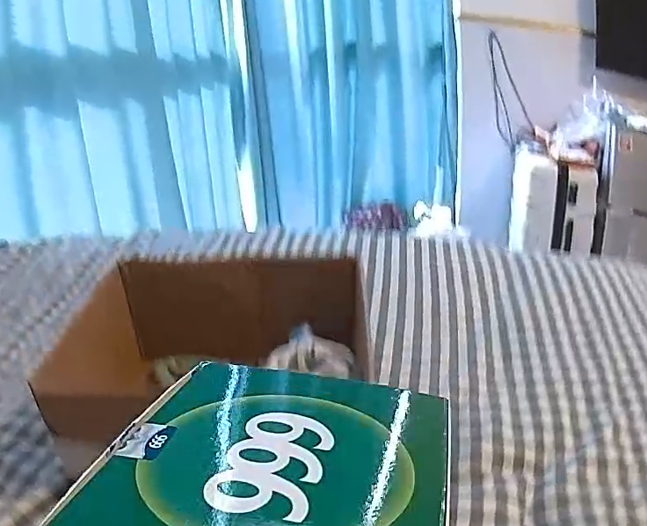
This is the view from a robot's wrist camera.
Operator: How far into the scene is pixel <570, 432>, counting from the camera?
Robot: approx. 16.0 inches
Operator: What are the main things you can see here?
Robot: A green box, an open cardboard box, striped bedding and curtains
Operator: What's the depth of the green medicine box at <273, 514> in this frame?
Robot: approx. 3.6 inches
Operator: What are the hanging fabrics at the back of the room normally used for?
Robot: Curtains are used to block light and give privacy at a window.
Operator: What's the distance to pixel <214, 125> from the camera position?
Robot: approx. 81.7 inches
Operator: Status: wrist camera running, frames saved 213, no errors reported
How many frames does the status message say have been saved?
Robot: 213 frames
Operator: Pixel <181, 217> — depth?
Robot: approx. 66.9 inches
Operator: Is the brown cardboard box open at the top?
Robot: Yes, it is open
